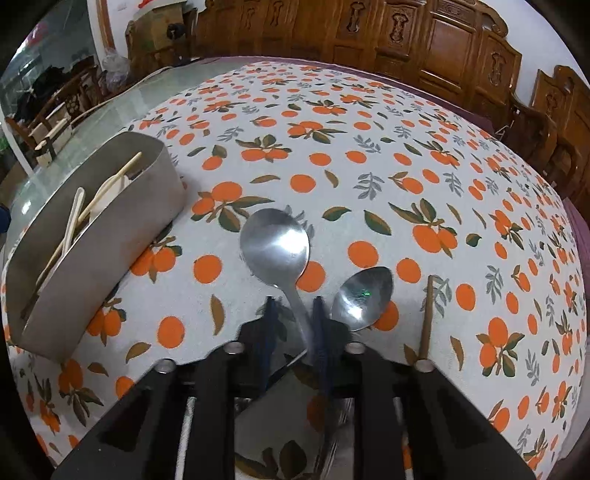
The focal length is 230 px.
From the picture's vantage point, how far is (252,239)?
14.2 cm

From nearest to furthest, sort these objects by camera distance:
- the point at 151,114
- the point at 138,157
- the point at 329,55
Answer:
the point at 138,157 → the point at 151,114 → the point at 329,55

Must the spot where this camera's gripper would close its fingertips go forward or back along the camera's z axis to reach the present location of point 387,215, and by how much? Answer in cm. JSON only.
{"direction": "forward", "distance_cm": 3.6}

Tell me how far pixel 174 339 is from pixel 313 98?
344 mm

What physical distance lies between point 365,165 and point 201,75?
0.540 meters

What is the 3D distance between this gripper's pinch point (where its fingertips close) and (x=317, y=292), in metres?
0.018

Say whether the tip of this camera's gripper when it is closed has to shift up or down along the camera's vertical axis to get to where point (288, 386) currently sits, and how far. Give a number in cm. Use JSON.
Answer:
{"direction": "down", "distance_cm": 3.6}

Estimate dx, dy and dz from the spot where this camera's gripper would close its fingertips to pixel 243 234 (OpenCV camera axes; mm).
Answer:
(-34, -46, 17)

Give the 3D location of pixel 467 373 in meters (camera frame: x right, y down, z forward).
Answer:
(0.114, 0.081, 0.099)

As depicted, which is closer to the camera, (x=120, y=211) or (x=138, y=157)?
(x=120, y=211)

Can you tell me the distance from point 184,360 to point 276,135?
0.743ft

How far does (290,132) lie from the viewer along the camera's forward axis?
0.750ft

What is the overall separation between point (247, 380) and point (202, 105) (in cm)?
38.3

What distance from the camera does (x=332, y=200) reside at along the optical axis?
0.173 metres

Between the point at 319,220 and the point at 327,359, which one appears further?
the point at 319,220

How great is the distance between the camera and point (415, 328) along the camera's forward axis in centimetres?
12.0

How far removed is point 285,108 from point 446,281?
0.918 feet

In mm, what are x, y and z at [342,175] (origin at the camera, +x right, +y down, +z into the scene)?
(42, -65, 189)

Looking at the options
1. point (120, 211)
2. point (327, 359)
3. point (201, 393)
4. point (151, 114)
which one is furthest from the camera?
point (151, 114)

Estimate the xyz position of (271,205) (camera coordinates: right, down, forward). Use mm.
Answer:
(-16, -33, 170)

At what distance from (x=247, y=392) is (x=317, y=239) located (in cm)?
11.0

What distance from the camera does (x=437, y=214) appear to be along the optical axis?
167mm

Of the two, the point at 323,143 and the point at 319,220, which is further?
the point at 323,143

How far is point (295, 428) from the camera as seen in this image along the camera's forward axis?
9.2 centimetres

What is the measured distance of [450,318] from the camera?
0.121 m

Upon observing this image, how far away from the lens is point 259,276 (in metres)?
0.138

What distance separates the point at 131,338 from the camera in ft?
0.376
